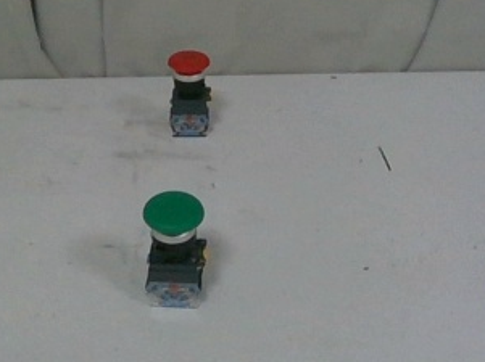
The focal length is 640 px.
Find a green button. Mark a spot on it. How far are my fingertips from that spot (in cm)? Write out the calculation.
Where the fingertips would meet: pixel (214, 256), depth ≈ 10.0 cm
Green button: pixel (174, 213), depth ≈ 41.2 cm
Forward = object depth - fingertip depth = 41.2 - 10.0 = 31.2 cm
Right of the fingertips ≈ -0.1 cm
Down from the fingertips ≈ 4.2 cm
Distance = √(forward² + right² + down²) = √(31.2² + (-0.1)² + 4.2²) = 31.5 cm
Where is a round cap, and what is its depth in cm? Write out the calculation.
Pixel: (189, 63)
Edges: (168, 63), (208, 63)
Apparent size = 208 - 168 = 40 px
Physical size ≈ 3.6 cm
Distance = focal length · physical size / apparent size = 640 · 3.6 / 40 = 57.6 cm
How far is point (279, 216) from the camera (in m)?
0.512
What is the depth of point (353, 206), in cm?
52.0
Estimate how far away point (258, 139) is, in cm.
60.5
